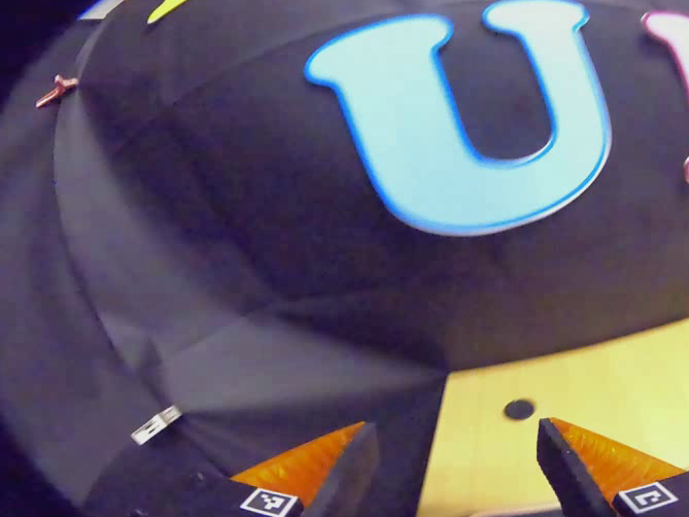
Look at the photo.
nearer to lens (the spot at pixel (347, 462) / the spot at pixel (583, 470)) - The spot at pixel (583, 470)
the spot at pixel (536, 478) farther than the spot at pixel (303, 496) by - 17.9 centimeters
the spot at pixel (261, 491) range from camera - 7.5 centimeters
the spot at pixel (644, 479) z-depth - 4.5 centimeters
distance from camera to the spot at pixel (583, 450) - 7.6 centimeters
